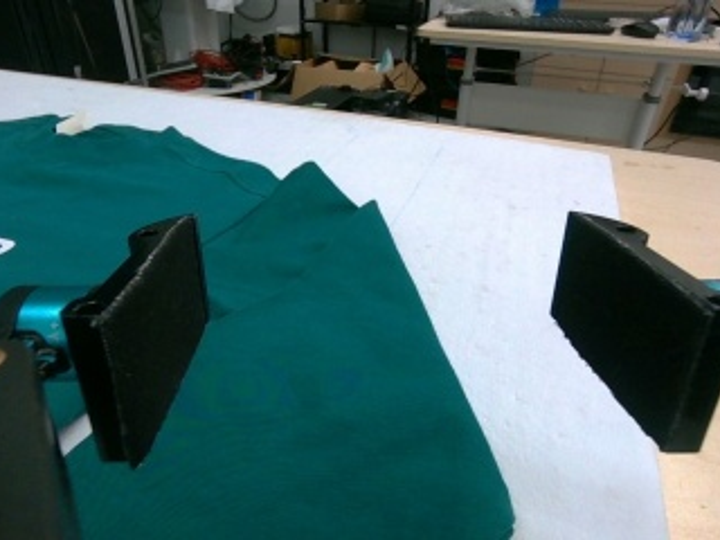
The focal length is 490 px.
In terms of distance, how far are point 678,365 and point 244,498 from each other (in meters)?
0.108

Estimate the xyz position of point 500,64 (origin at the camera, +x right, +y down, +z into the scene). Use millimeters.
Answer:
(653, -959, 2294)

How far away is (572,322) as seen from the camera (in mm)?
111

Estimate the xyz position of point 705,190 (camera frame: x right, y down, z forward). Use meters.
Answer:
(0.249, -0.058, 0.360)

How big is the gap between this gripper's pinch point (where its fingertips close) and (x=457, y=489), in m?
0.058

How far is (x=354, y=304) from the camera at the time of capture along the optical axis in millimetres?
198

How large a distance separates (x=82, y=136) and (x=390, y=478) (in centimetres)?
33.0

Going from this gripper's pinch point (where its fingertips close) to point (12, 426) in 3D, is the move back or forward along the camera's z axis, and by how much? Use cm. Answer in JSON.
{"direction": "back", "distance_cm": 6.2}

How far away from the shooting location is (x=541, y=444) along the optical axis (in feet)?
0.518

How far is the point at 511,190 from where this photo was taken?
1.067 ft

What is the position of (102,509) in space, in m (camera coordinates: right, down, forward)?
(-0.069, 0.064, 0.128)

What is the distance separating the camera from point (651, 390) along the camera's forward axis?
0.283 ft

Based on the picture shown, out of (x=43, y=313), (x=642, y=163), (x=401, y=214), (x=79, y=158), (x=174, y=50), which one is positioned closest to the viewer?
(x=43, y=313)

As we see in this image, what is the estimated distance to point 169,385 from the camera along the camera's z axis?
86 millimetres

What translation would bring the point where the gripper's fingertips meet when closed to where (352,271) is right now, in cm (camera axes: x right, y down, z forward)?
(-0.8, -0.6, 10.4)

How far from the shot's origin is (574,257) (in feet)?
0.356

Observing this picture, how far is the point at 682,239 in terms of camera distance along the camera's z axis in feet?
0.965

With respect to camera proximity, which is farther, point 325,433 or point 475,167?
point 475,167

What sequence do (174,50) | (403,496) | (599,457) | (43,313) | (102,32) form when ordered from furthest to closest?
(174,50), (102,32), (599,457), (403,496), (43,313)

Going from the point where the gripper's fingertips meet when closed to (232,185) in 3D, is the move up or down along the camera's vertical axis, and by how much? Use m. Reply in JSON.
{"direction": "up", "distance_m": 0.059}

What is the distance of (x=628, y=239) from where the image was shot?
9.5 cm

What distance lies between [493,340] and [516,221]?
0.110 meters

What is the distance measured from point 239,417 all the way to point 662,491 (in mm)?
128

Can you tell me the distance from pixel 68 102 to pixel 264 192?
32.0cm

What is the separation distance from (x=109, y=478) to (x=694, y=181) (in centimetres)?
41.8

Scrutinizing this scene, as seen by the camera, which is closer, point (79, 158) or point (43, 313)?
point (43, 313)
